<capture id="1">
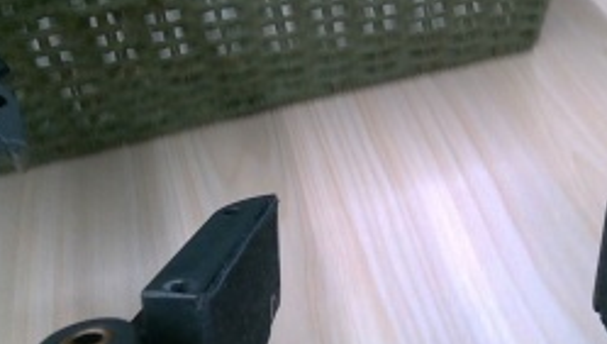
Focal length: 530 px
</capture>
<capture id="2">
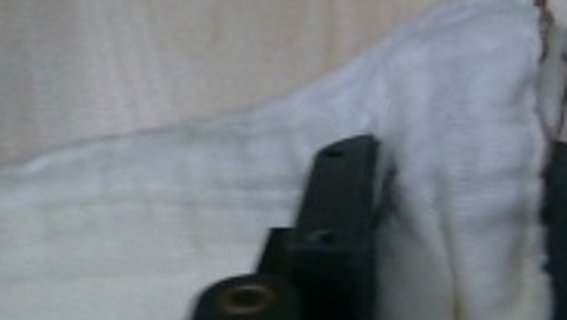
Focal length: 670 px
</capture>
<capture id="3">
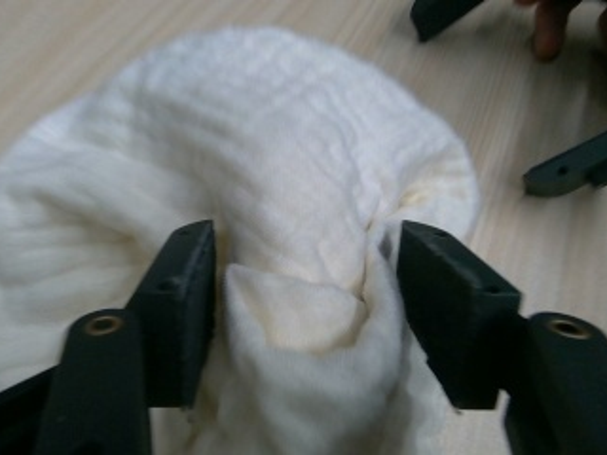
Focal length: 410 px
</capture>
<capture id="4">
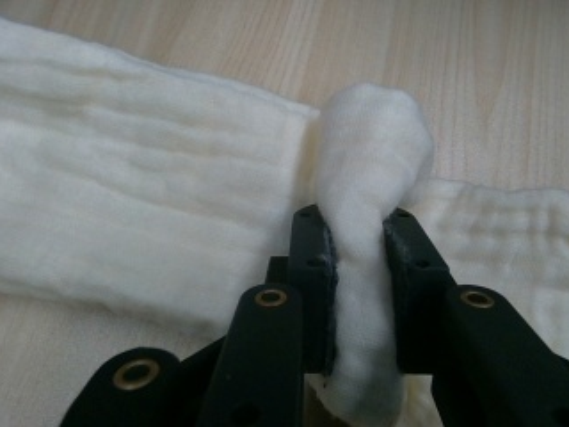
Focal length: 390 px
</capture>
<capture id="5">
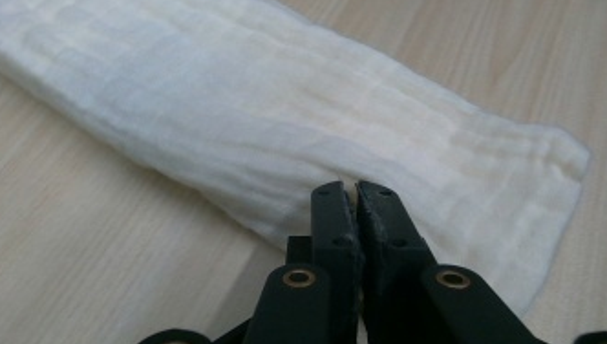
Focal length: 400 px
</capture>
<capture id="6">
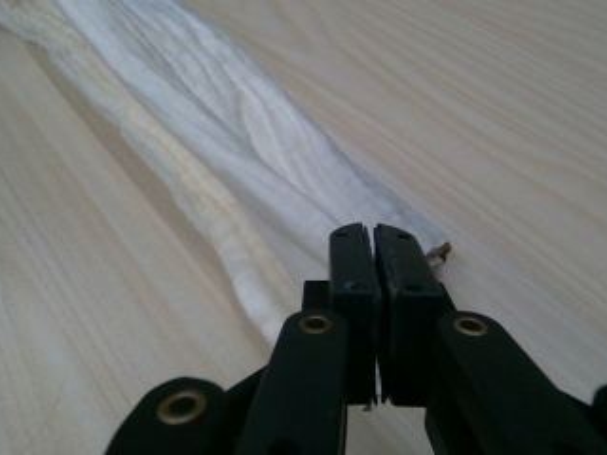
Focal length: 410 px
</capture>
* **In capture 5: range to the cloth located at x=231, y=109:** 11.7 cm.
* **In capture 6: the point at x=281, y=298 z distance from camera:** 13.6 cm.
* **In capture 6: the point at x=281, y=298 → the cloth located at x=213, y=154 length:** 7.2 cm.
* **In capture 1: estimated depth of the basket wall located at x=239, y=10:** 26.3 cm.
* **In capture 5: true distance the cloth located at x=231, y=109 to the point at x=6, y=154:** 7.4 cm.
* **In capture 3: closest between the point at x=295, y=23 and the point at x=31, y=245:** The point at x=31, y=245.
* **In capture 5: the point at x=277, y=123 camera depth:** 11.5 cm.
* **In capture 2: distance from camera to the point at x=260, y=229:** 9.8 cm.
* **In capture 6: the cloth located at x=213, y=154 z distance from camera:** 17.3 cm.
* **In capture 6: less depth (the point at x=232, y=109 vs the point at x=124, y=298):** The point at x=124, y=298.
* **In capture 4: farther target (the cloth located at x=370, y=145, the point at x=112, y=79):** The point at x=112, y=79.
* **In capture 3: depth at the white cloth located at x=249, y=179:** 8.6 cm.
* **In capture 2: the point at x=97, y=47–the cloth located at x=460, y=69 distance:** 7.8 cm.
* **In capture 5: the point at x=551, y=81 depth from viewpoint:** 15.7 cm.
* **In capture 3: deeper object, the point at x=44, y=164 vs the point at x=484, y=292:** The point at x=44, y=164.
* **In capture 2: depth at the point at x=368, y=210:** 7.9 cm.
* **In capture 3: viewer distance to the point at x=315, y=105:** 10.0 cm.
